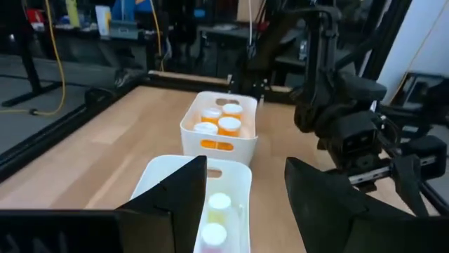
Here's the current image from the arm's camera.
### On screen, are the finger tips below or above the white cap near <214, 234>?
above

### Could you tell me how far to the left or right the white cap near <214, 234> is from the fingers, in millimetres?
left: 25 mm

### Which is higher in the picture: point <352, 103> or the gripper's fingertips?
point <352, 103>

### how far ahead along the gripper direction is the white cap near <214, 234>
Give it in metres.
0.11 m

